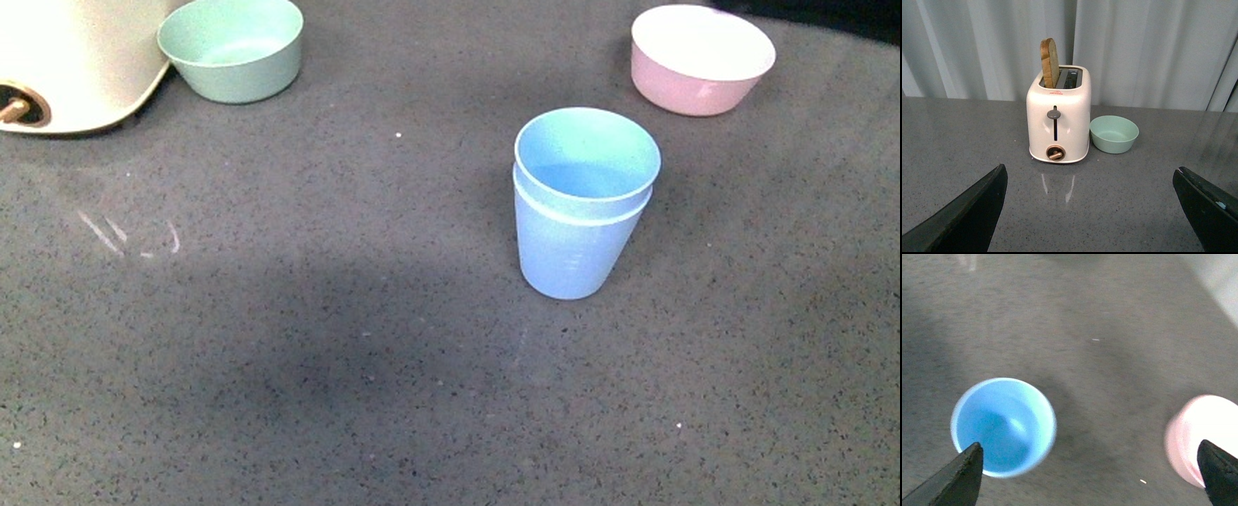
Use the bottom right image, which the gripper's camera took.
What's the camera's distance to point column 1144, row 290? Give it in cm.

44 cm

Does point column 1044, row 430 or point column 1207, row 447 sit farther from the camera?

Point column 1044, row 430

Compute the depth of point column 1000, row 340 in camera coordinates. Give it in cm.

33 cm

